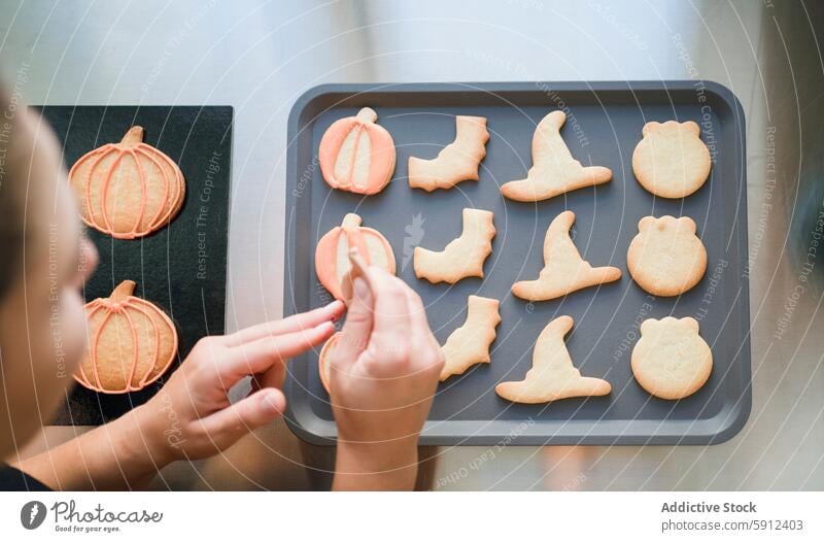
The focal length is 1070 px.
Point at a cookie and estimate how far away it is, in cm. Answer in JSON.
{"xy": [128, 188], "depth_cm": 90.0}
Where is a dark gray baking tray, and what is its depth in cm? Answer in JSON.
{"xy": [519, 253], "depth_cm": 89.8}
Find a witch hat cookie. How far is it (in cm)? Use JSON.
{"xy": [552, 371], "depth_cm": 87.8}
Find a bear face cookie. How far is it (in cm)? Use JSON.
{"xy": [672, 358], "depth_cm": 87.5}
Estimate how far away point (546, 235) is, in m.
0.897
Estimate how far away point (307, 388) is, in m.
0.891
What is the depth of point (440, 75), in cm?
93.2
